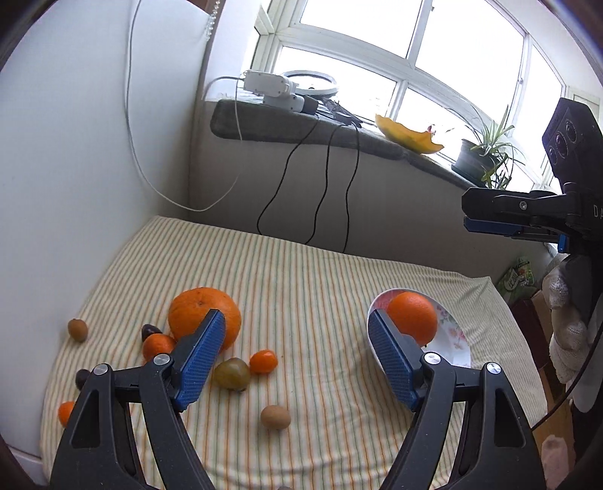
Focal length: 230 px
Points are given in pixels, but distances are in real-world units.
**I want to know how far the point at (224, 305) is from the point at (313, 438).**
15.5 cm

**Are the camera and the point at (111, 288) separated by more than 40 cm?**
No

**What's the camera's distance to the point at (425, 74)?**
84.3 cm

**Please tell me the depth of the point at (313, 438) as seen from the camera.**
16.4 cm

